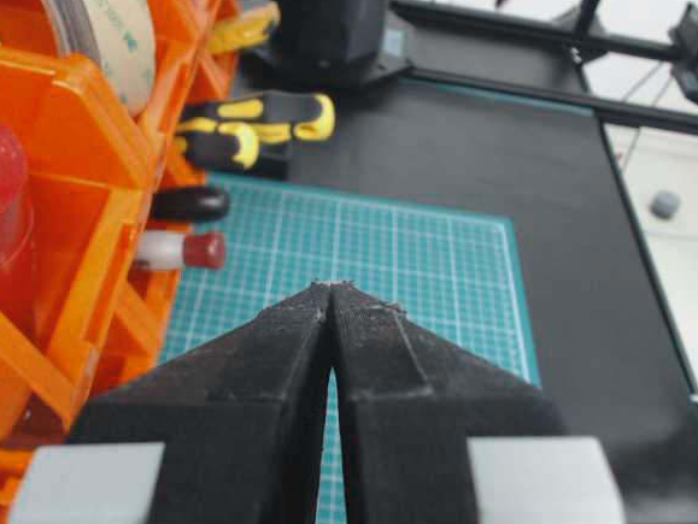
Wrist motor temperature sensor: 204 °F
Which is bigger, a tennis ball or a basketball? A basketball is bigger than a tennis ball.
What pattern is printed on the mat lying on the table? A grid of thin, light lines
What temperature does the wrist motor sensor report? 204 °F
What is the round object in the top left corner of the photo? It is a roll of tape.
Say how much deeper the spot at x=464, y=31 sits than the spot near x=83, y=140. ~707mm
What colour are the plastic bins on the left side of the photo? Orange
